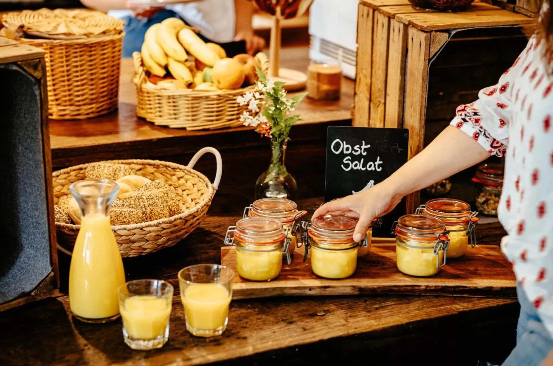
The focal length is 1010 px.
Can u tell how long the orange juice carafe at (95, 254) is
about 0.22 m
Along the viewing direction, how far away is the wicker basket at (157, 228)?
about 1.69 m
